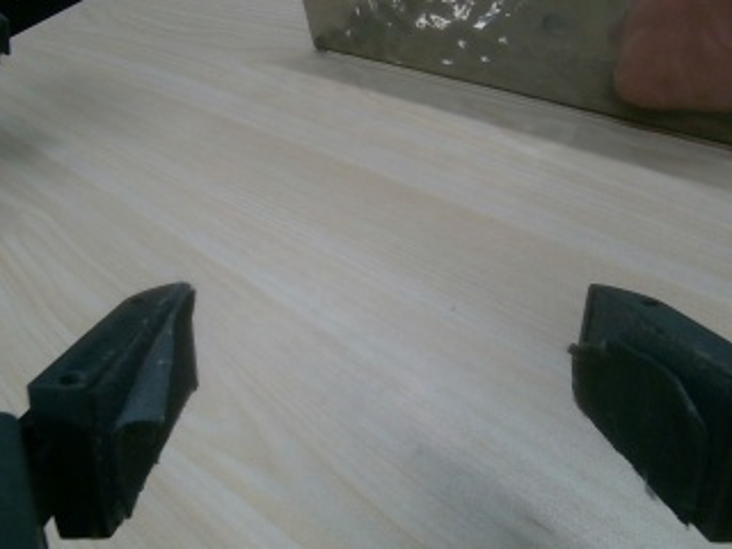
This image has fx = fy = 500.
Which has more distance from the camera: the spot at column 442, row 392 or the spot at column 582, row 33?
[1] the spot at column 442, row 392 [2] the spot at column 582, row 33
[2] the spot at column 582, row 33
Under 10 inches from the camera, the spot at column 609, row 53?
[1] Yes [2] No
[1] Yes
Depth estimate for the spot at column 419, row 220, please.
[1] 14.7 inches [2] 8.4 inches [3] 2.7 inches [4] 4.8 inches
[2] 8.4 inches
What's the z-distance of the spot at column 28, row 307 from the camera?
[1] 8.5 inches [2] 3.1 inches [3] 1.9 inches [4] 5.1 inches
[1] 8.5 inches
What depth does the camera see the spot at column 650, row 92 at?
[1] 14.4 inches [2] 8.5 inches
[2] 8.5 inches
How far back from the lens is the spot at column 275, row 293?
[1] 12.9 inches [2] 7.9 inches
[2] 7.9 inches
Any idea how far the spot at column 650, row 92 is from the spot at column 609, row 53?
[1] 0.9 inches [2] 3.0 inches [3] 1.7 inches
[1] 0.9 inches
